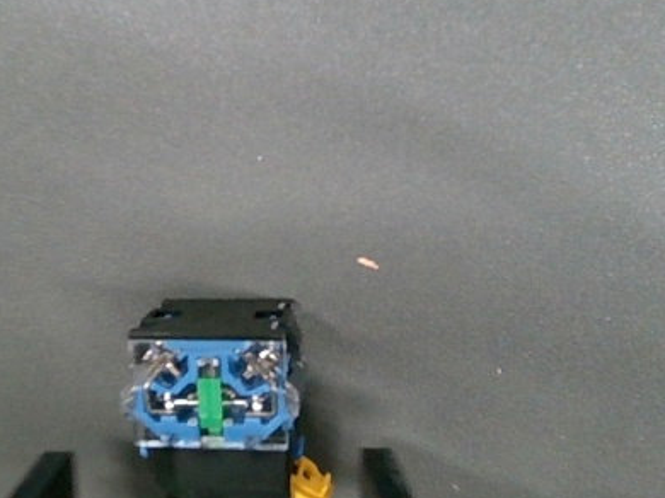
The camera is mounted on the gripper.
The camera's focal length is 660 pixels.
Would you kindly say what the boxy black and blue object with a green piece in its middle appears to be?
It appears to be an electrical switch contact block.
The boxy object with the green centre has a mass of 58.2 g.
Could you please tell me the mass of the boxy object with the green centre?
58.2 g
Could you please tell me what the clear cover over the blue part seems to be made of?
Transparent plastic
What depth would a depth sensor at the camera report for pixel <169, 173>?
151 mm
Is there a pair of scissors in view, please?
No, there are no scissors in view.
